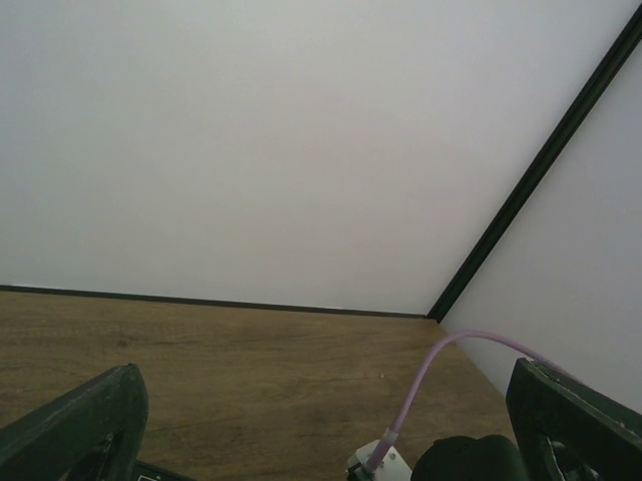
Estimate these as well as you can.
Input: The spot at x=9, y=347 and the spot at x=492, y=385: which one is nearer to the camera?
Output: The spot at x=9, y=347
Input: Camera distance of the spot at x=499, y=387?
Output: About 888 mm
Input: Which one is farther, camera-wise: the spot at x=315, y=136 or the spot at x=386, y=452?
Output: The spot at x=315, y=136
Input: Along the viewing direction, how far away is the spot at x=436, y=418?
Output: About 670 mm
Input: Quick one: depth of the spot at x=395, y=372?
Output: About 735 mm
